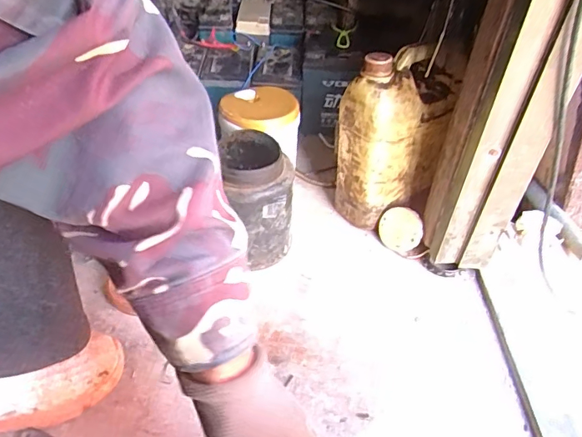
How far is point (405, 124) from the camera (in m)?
0.692
